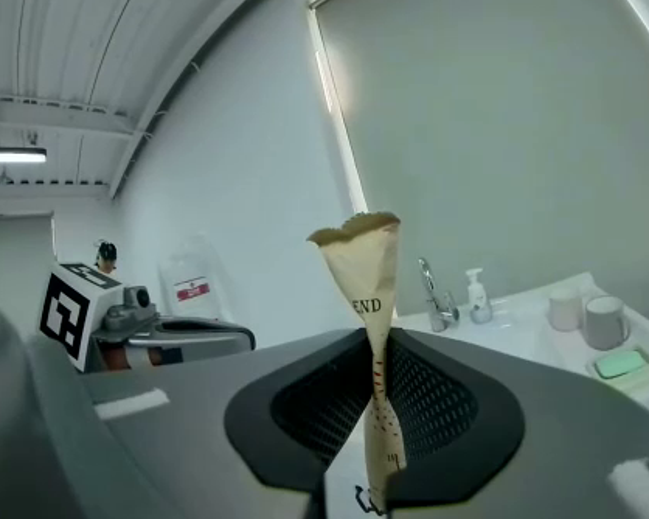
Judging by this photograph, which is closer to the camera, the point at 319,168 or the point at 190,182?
the point at 319,168

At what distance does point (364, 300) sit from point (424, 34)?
3.898ft

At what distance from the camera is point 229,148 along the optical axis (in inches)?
49.76

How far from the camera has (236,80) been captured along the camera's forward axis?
117.6cm

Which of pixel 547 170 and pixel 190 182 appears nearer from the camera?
pixel 547 170

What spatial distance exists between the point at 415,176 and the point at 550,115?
0.587 m

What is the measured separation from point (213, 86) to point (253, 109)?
1.936 ft

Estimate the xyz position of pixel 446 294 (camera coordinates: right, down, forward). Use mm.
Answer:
(455, 148, 821)

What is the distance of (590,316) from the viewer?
0.297m

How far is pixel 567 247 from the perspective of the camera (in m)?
0.558

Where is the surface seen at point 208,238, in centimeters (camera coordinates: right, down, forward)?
(-74.8, -11.6, 151.0)

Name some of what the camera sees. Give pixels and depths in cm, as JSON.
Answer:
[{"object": "packet", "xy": [367, 294], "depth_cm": 10.3}]

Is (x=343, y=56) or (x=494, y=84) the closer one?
(x=494, y=84)

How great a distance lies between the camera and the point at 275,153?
1.045 metres

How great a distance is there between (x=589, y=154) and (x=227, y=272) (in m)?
1.849

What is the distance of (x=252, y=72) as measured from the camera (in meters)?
1.089

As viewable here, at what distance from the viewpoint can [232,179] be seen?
4.181 feet

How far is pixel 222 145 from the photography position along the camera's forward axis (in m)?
1.301
